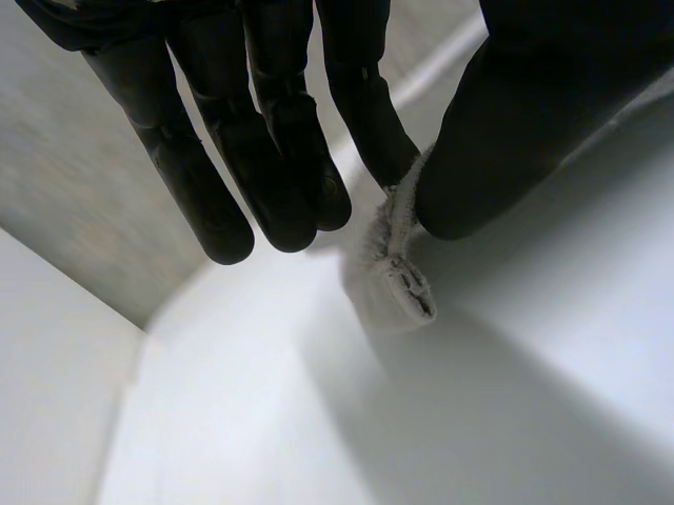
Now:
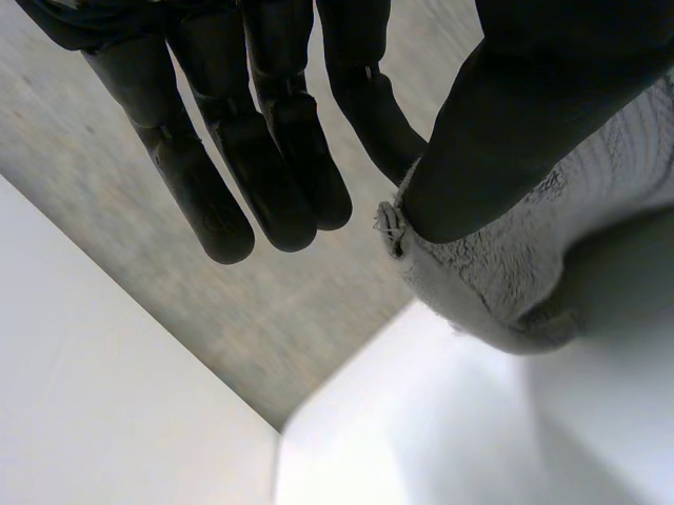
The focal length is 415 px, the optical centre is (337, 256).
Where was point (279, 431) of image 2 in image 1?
[142, 329]
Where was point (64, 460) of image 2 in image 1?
out of view
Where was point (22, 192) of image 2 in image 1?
out of view
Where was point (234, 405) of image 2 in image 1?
[93, 306]
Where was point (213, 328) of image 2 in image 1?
[63, 231]
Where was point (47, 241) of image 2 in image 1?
out of view
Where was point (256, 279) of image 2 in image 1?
[109, 179]
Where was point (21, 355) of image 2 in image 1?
out of view
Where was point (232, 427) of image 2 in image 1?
[90, 325]
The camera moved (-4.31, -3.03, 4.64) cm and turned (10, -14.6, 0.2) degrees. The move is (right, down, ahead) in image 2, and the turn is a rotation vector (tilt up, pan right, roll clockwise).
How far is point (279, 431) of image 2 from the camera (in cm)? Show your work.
Match in image 1: (142, 329)
Lens distortion: small
With the camera's turn undone = (142, 329) rotated by (-10, 14.6, -0.2) degrees = (254, 398)
Shift in y = 398 - 431 = -33 px
Pixels from centre = 398 - 256 = 142 px
Depth = (focal length × move down - pixels from centre × move ahead) / shift = (415 × (-3.03) - 142 × 4.64) / (-33) = (-1257.45 - 658.88) / (-33) = -1916.33 / (-33) = 58.1 cm
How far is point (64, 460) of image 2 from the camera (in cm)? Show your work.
Match in image 1: out of view, so can't triangulate
Depth by eye ≈ 33.9 cm
